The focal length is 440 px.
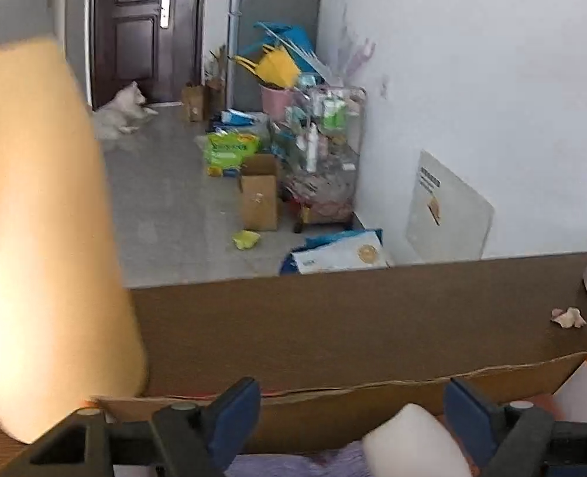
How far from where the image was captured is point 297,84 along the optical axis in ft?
6.868

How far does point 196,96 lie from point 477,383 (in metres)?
3.677

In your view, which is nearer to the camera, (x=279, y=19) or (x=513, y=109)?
(x=513, y=109)

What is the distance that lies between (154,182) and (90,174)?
2484 mm

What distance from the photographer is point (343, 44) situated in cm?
207.9

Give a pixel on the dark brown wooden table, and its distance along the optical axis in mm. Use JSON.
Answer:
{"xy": [474, 308], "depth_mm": 398}

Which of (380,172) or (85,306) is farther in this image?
(380,172)

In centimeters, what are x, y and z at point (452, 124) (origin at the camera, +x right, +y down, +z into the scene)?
(44.6, -33.6, 116.9)

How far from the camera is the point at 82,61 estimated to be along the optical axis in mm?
3666

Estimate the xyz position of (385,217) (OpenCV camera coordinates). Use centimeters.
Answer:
(35.6, -8.4, 168.3)

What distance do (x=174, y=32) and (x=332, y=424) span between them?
434.8cm

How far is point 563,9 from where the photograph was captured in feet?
2.252

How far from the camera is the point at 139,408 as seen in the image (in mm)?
217

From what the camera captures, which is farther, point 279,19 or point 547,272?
point 279,19

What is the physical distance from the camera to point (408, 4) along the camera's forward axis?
1371 millimetres

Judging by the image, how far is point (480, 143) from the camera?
1.043 m

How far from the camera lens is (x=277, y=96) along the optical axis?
7.765 feet

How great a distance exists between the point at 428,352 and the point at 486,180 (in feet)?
2.684
